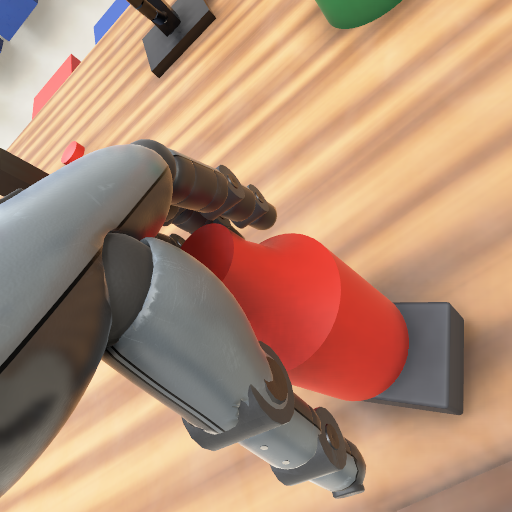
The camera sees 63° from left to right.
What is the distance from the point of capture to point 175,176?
14.0cm

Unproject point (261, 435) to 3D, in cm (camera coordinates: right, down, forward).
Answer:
(0.1, 4.7, 10.9)

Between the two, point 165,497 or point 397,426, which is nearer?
point 397,426

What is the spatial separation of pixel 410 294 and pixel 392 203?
0.07m

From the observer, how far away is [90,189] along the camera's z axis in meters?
0.09

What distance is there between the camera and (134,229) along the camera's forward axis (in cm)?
9.6

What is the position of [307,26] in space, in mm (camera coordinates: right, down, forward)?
(51, -227, 413)

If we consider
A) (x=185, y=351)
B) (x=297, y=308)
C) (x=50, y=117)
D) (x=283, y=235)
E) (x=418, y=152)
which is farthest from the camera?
(x=50, y=117)

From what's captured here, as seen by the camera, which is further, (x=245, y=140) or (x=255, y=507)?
(x=245, y=140)

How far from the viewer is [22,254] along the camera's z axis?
6.8 cm

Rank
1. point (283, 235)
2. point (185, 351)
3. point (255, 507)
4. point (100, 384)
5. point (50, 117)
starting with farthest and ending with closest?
point (50, 117)
point (100, 384)
point (255, 507)
point (283, 235)
point (185, 351)

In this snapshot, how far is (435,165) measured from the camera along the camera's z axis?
0.880 feet

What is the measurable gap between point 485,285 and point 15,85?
332.6 cm

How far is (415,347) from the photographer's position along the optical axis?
0.666ft

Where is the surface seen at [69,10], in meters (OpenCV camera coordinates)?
(-1.157, -1.523, 2.584)

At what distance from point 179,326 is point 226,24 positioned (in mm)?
528

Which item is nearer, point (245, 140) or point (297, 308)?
point (297, 308)

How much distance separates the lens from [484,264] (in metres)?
0.23

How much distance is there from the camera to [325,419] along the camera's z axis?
129mm

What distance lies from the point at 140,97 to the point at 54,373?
595 mm

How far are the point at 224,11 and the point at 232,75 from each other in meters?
0.14

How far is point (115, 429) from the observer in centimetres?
35.5
